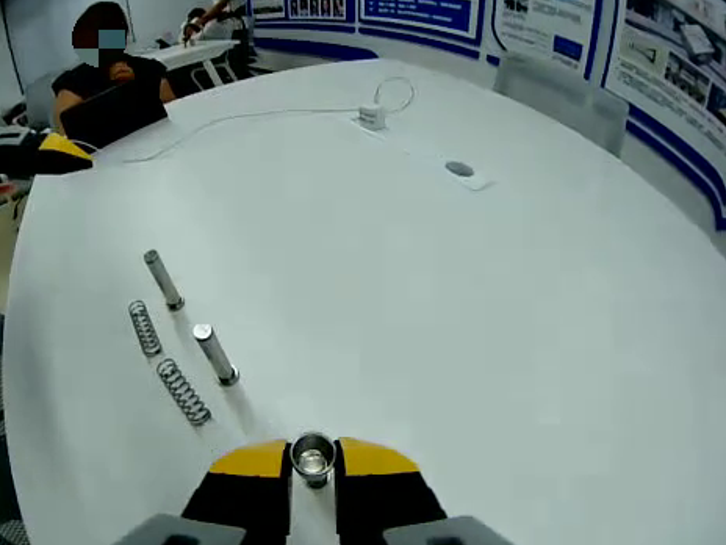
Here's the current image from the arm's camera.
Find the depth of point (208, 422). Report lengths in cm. 18.0
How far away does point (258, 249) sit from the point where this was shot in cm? 29.1
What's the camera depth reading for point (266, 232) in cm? 30.8
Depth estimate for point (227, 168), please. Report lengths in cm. 39.5
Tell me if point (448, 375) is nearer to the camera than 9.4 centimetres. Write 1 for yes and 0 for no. 0
